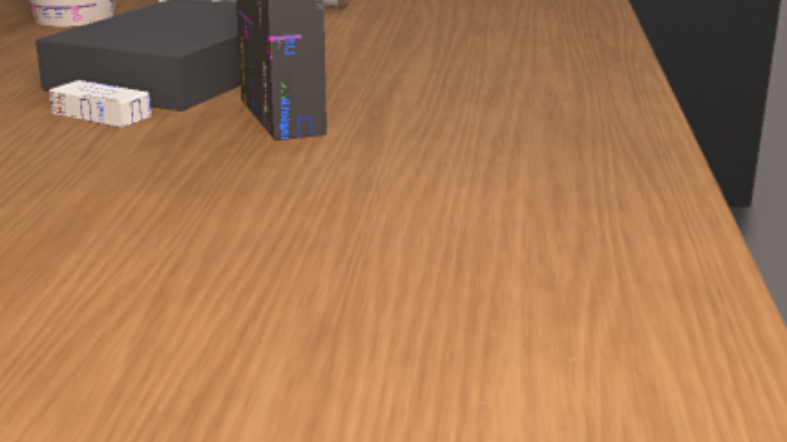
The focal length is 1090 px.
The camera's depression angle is 22 deg.
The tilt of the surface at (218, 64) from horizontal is 90 deg.
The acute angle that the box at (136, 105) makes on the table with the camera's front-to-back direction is 60 deg.
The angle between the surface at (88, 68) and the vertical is 0 deg.
